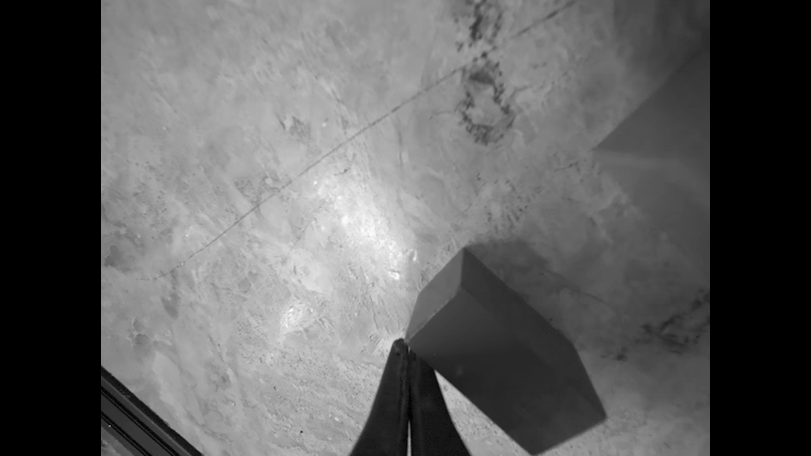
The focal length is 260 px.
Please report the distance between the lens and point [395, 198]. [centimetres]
approximately 8.8 cm
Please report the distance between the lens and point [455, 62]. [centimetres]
approximately 7.3 cm
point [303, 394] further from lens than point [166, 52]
yes
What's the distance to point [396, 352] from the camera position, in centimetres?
approximately 8.6 cm
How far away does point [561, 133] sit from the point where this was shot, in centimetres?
approximately 7.3 cm
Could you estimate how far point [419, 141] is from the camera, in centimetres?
approximately 8.1 cm
